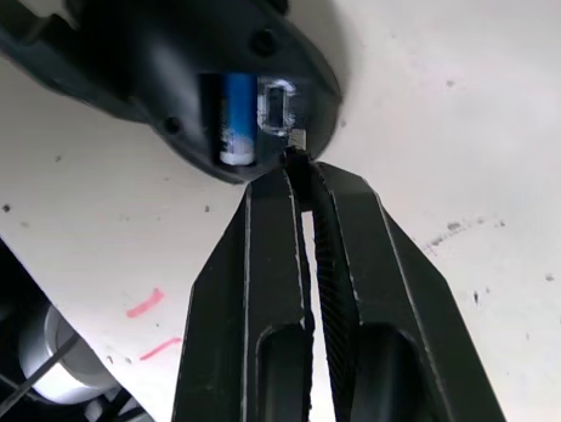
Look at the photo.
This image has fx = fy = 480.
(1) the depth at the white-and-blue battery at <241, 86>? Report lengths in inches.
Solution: 6.1 inches
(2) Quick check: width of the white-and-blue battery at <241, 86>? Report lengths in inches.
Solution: 0.4 inches
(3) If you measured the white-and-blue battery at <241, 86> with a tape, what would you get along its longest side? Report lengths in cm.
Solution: 3.1 centimetres
